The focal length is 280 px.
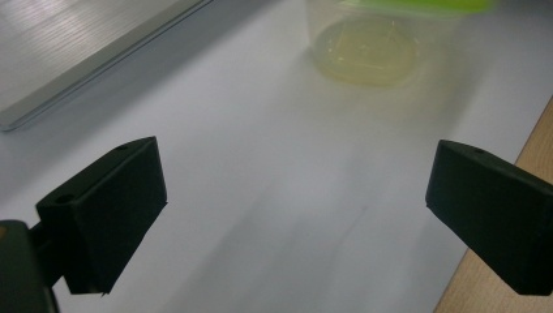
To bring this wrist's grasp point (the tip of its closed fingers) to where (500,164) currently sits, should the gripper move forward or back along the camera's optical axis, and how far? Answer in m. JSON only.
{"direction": "back", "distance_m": 0.047}

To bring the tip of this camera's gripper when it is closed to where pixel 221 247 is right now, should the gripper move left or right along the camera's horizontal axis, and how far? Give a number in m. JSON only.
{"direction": "left", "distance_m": 0.036}

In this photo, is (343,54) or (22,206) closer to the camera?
(22,206)

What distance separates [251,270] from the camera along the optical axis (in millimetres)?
126

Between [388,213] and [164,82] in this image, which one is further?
[164,82]

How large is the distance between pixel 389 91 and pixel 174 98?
0.136 meters

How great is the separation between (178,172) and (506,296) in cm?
16.1

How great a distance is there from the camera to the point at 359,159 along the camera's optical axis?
152 millimetres

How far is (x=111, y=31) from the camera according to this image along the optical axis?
7.81 inches

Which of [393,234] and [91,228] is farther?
[393,234]

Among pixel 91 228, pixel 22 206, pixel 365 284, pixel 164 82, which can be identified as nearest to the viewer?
pixel 91 228

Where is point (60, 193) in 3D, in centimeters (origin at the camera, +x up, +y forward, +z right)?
(-0.8, 6.3, -4.8)

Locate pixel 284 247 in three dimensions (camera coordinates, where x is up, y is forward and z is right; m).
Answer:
(-0.042, 0.131, 0.004)

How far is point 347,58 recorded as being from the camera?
0.632 ft

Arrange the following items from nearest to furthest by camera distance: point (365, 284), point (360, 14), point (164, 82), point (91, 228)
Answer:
point (91, 228) → point (365, 284) → point (164, 82) → point (360, 14)

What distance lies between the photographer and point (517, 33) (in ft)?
0.647

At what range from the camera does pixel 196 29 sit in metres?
0.218

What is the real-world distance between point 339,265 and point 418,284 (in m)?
0.033

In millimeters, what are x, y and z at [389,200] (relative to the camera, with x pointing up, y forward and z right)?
(-22, 140, 56)

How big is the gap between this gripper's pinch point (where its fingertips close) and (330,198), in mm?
40

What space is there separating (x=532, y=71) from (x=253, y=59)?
0.591 ft

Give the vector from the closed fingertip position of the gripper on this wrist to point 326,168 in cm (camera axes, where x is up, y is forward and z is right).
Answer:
(-0.4, 3.9, 1.7)

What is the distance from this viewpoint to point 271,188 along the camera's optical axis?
0.146 meters

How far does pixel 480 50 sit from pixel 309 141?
0.456ft

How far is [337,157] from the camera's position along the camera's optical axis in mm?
154

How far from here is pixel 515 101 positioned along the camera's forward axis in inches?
6.57
